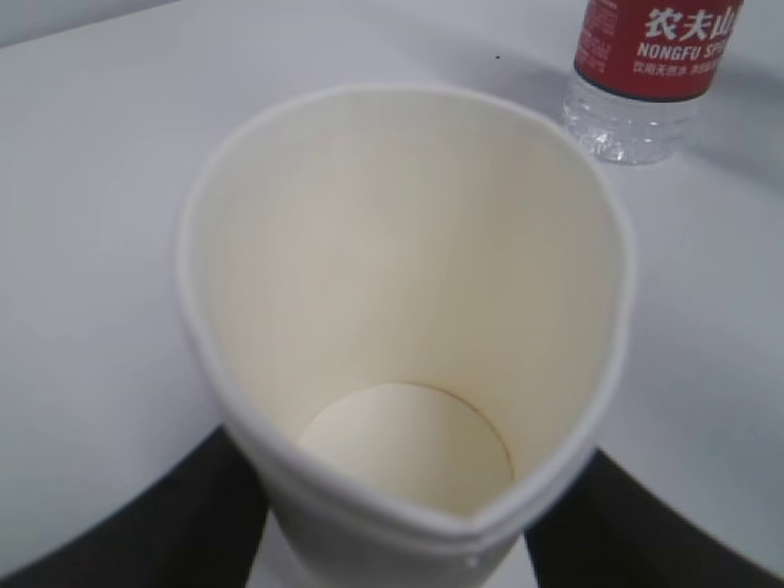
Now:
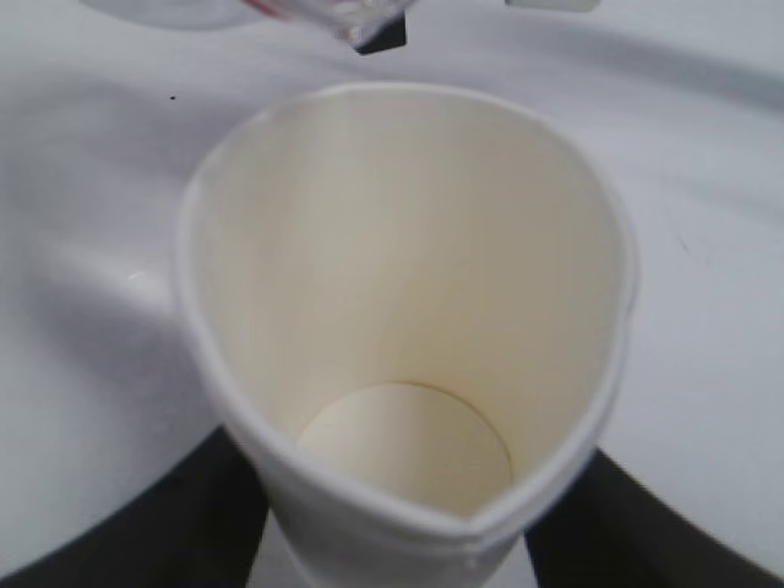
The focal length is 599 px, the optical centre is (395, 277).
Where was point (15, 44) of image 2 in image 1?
[355, 62]
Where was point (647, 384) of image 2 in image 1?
out of view
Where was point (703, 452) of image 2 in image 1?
out of view
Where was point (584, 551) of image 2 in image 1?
on the gripper
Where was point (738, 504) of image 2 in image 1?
out of view
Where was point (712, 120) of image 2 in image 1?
out of view
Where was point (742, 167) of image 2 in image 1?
out of view
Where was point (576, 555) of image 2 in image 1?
on the gripper
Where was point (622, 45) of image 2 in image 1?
out of view
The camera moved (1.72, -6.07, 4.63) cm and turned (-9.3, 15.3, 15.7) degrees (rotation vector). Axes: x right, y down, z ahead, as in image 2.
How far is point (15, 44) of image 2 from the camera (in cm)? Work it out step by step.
Same point in image 1: (355, 62)
Lens distortion: small
With the camera's turn undone = (355, 62) rotated by (9.3, -15.3, -15.7) degrees = (97, -30)
Disparity in x = 97 - 15 = 82 px
Pixels from centre = 97 - 395 = -298 px
Depth = (focal length * move right - pixels from centre * move ahead) / disparity = (599 * 1.72 - (-298) * 4.63) / 82 = (1030.28 - (-1379.74)) / 82 = 2410.02 / 82 = 29.4 cm
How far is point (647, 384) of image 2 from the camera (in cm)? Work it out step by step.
Same point in image 1: out of view, so can't triangulate
Depth: about 22.4 cm
